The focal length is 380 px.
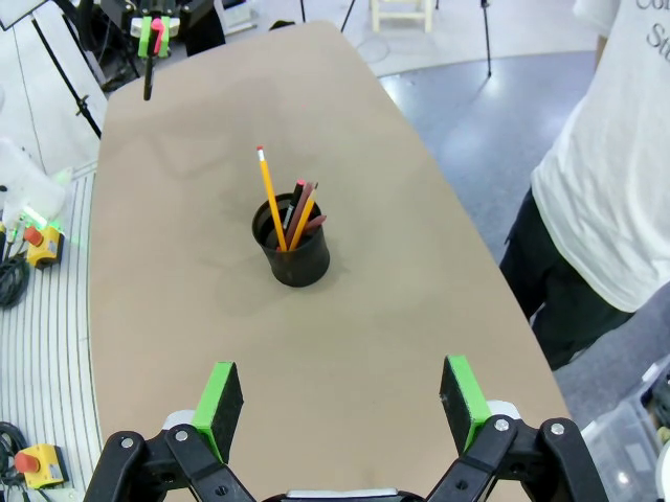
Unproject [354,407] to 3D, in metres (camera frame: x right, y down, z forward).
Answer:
(0.023, 0.173, 0.425)

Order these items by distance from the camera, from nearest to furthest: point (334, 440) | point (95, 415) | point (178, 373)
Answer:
point (334, 440), point (178, 373), point (95, 415)

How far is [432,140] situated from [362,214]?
60.53 inches

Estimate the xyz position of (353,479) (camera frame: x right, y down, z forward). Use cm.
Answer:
(2.1, 25.0, 38.5)

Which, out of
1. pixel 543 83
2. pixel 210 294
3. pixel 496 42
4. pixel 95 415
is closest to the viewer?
pixel 210 294

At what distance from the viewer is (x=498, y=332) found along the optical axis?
17.70 inches

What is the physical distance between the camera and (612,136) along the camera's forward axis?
1.376ft

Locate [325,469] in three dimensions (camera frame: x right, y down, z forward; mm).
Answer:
(-11, 240, 393)

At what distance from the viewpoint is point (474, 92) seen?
2.074 meters

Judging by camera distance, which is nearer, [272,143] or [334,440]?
[334,440]

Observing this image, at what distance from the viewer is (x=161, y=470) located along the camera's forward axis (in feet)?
0.286

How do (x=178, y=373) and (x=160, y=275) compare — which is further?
(x=160, y=275)

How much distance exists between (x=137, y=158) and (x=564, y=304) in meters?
0.893

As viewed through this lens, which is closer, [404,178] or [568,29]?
[404,178]

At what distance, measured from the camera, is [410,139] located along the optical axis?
0.611 m

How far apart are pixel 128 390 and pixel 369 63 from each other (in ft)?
7.874

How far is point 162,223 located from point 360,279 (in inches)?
13.14

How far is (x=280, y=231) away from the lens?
16.93 inches

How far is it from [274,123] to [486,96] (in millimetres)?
1888

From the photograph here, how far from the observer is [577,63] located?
2.242 m

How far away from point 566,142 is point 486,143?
4.765 feet

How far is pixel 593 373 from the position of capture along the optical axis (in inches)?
49.54

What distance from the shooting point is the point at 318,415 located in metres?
0.424
